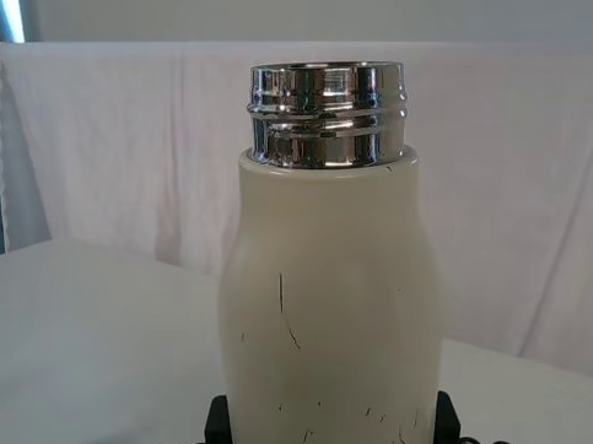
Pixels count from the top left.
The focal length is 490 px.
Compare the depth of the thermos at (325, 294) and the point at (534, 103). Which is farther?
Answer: The point at (534, 103).
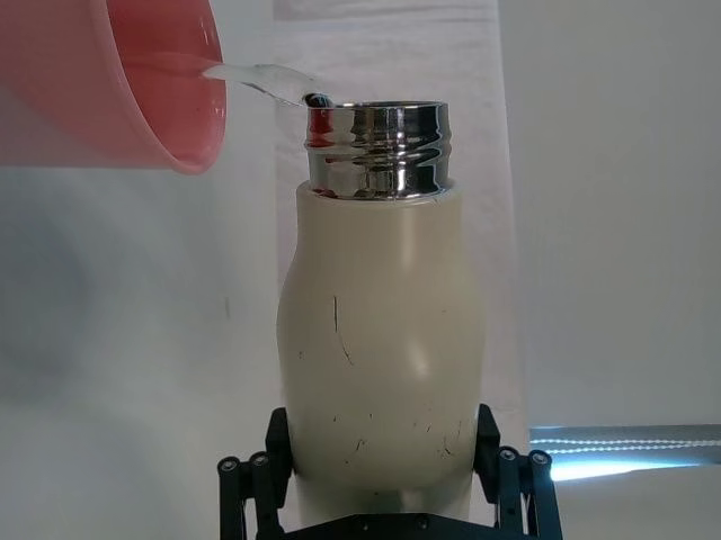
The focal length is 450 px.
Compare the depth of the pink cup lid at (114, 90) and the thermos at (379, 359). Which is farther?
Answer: The thermos.
